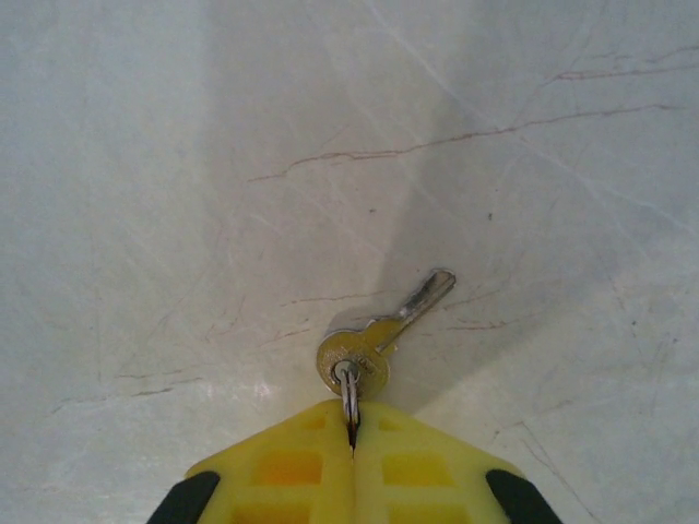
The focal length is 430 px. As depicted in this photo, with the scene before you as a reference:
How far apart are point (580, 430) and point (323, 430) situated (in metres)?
0.055

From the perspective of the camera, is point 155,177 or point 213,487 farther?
point 155,177

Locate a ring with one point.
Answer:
[347, 384]

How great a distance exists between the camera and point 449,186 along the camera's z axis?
7.7cm

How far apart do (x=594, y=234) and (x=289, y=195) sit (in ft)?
0.184

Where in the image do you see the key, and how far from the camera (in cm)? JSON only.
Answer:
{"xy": [382, 332], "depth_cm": 8.6}

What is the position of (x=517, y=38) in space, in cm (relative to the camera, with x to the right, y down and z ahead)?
(2.8, -3.7, 6.9)

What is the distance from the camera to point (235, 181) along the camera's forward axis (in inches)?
3.16

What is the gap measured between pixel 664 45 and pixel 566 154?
0.021m

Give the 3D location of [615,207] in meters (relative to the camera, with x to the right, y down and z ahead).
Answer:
(0.048, -0.010, 0.075)

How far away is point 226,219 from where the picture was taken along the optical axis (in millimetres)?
83

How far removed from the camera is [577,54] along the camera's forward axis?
0.226 feet

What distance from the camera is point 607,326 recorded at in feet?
0.269

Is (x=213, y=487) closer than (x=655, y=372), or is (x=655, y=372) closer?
(x=213, y=487)

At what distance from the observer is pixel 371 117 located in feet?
0.245

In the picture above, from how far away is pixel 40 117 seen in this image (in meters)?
0.080

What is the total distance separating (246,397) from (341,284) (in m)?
0.035

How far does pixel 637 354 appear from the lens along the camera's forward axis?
0.273 ft
